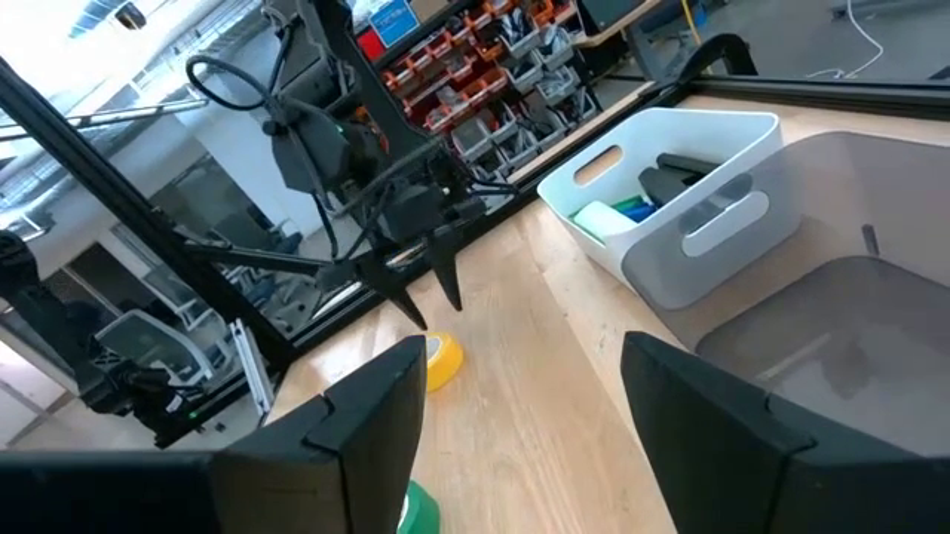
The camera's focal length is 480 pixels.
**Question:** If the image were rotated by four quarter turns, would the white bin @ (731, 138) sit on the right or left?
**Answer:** right

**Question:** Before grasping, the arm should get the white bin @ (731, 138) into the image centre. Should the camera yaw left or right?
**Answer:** right

